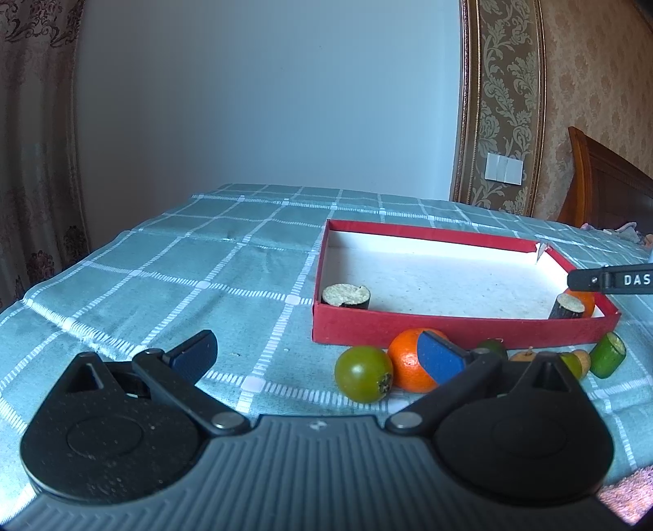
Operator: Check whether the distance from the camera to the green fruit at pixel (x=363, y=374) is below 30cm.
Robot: yes
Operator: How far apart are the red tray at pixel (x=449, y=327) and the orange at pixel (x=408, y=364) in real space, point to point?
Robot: 5cm
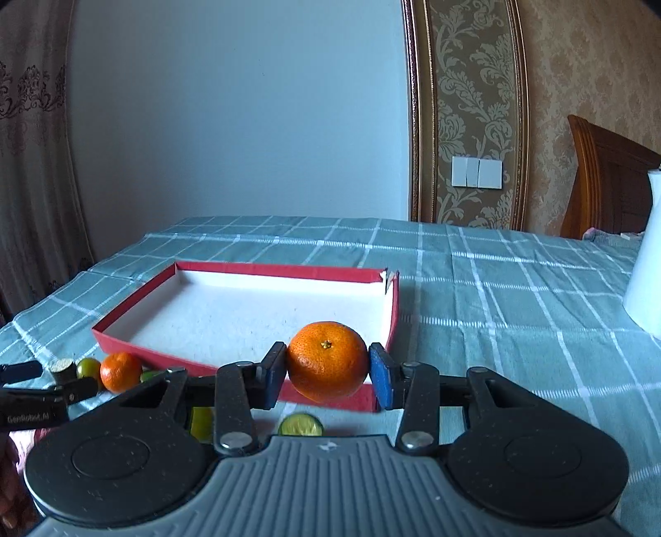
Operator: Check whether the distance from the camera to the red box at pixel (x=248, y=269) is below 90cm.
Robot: yes
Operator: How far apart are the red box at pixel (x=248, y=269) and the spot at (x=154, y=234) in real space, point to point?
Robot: 45cm
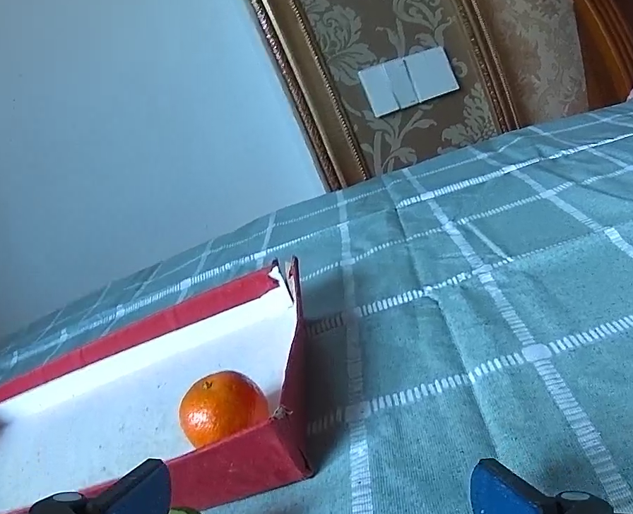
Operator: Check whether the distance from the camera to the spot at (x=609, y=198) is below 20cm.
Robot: no
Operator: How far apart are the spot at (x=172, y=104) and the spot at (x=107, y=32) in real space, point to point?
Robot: 19cm
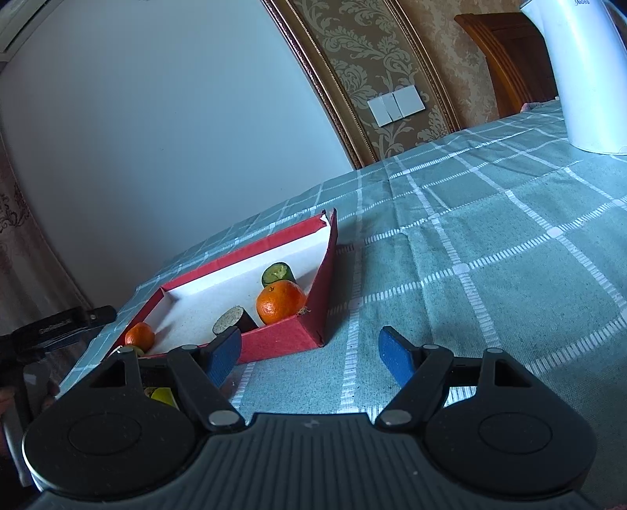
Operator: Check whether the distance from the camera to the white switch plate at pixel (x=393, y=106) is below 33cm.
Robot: no
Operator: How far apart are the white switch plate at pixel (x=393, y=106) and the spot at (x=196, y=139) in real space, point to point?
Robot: 64cm
